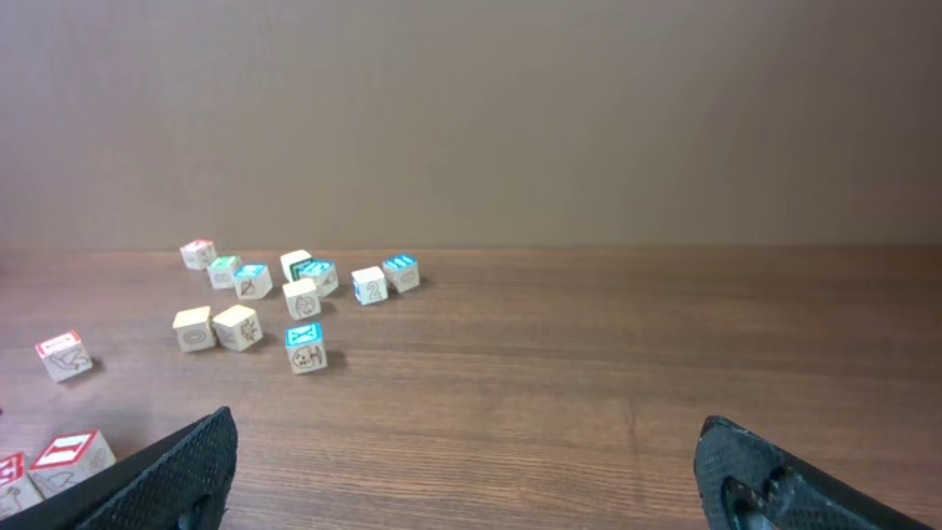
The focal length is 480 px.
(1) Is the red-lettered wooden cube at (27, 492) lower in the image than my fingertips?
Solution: Yep
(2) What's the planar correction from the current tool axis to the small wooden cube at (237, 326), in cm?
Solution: left 21.8 / down 16.8
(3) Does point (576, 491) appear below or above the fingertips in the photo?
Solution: Below
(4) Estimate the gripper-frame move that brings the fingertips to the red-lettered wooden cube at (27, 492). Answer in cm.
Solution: left 27.7 / down 18.4 / forward 13.8
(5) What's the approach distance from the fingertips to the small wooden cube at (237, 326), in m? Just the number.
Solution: 0.309
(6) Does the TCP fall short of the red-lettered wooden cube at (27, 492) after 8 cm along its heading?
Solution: Yep
